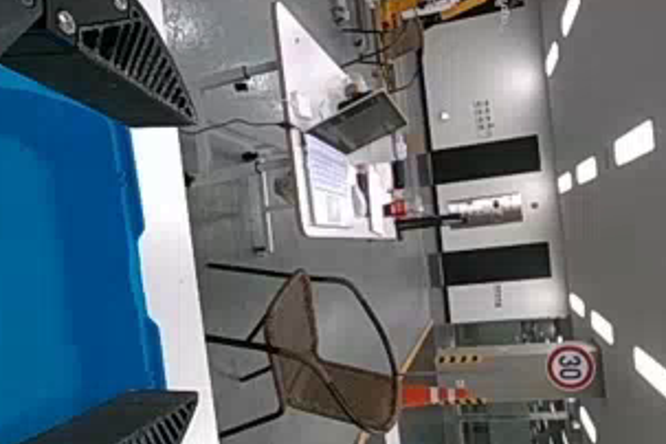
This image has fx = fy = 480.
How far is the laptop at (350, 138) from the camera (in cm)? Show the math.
Real size ≈ 33.7 cm
Endpoints: (312, 208), (375, 93)
Size in the image = √((375 − 312)² + (208 − 93)²) = 131 px
Depth = focal length × real size / size in the image = 480 × 33.7 / 131 = 123.5 cm
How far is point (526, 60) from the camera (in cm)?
837.4
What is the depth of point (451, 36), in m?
8.531
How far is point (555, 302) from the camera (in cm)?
950.5
